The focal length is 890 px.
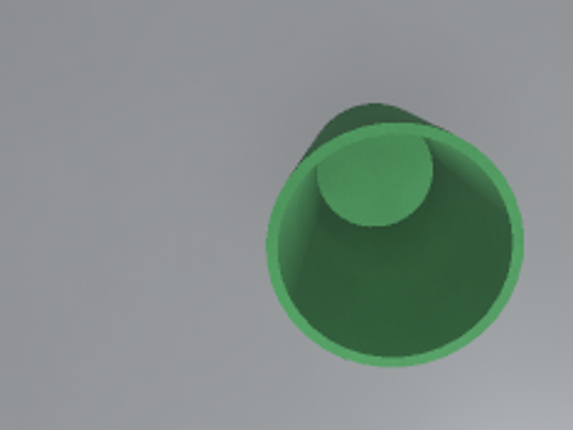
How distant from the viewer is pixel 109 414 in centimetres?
34.9

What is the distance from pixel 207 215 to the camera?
0.325 meters

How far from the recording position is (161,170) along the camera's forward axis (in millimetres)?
321

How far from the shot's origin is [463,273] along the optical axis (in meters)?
0.259
